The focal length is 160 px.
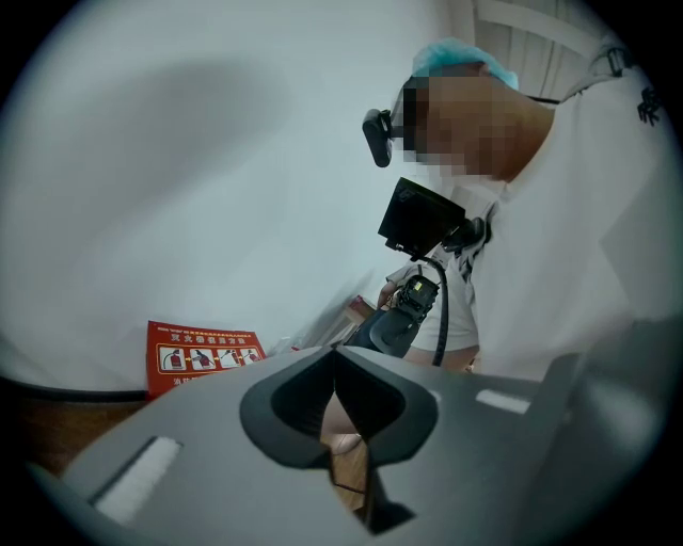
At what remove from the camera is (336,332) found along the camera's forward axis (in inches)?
39.70

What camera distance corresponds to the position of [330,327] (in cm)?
100.0
